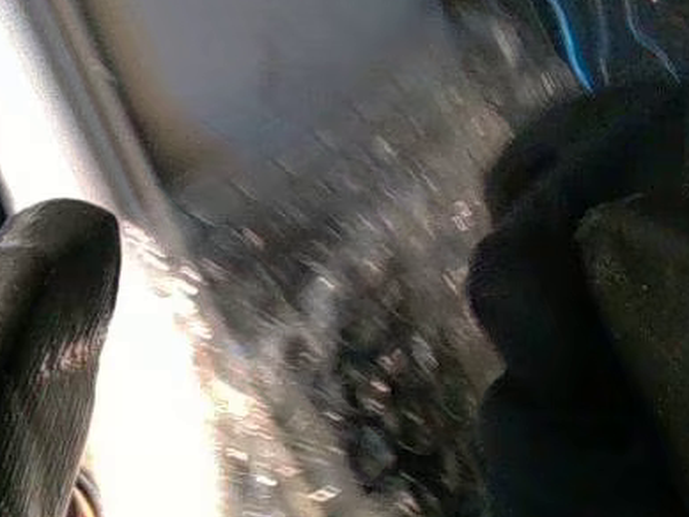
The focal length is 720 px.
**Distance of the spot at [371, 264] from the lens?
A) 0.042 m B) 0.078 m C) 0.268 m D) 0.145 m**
D) 0.145 m

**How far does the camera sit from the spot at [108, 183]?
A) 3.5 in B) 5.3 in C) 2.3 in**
B) 5.3 in

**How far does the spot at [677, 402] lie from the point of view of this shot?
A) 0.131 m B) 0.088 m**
B) 0.088 m

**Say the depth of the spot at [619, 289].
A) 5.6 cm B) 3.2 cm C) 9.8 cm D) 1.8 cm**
C) 9.8 cm

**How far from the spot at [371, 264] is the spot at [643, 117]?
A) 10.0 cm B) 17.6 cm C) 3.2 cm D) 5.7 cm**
D) 5.7 cm

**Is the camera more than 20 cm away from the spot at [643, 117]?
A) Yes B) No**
B) No

